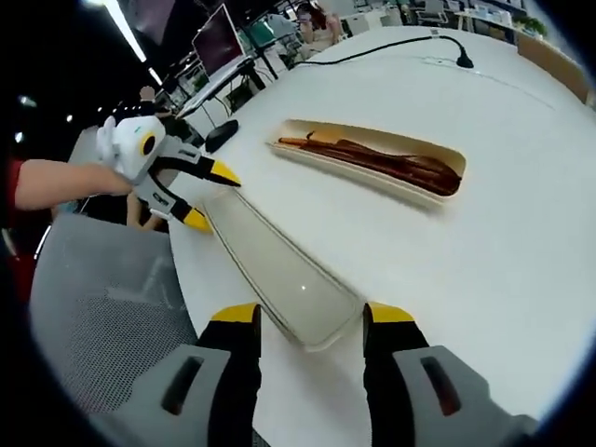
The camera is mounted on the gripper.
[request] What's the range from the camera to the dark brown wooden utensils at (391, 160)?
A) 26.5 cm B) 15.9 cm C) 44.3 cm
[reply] B) 15.9 cm
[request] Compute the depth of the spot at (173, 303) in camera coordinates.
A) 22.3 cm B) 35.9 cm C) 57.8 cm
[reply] A) 22.3 cm
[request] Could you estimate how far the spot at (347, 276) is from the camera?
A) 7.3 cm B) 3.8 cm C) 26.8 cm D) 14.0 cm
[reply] D) 14.0 cm
